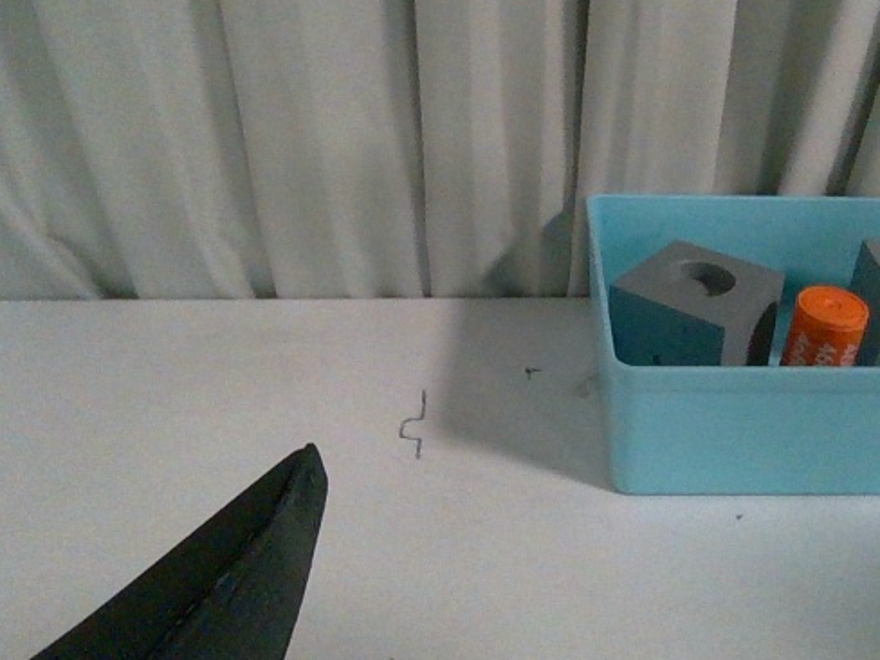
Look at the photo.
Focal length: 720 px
How far is the blue box at pixel x=747, y=448 from me, looking through this camera? Reply in plain English.
It's about 0.418 m away.
Checking: how far is the orange cylinder at pixel x=832, y=316 from my camera right now? Reply in plain English.
0.452 m, roughly.
You're trying to reach the blue box at pixel x=747, y=448. Move left or right? Reply in plain English.
My answer: right.
left/right distance from the fingertips to the orange cylinder at pixel x=832, y=316
Reply in plain English.
It's 0.177 m right.
